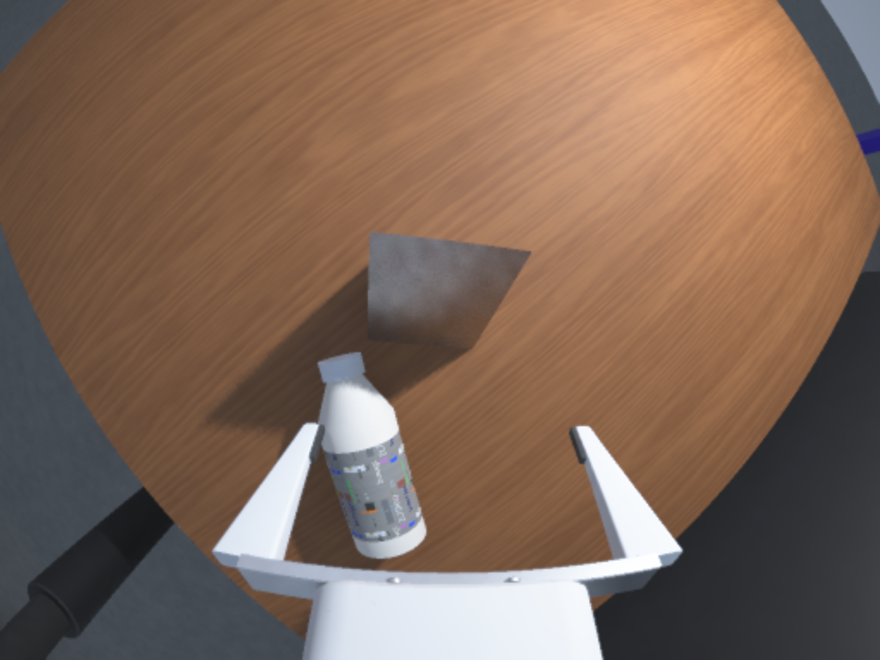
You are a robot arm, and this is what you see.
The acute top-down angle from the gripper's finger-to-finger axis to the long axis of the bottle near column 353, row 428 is 77 degrees.
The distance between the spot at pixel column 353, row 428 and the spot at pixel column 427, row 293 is 3.8 inches.
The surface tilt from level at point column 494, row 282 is 62 degrees.
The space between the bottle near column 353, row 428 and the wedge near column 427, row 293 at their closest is 0.7 inches.
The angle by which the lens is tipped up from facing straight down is 9 degrees.
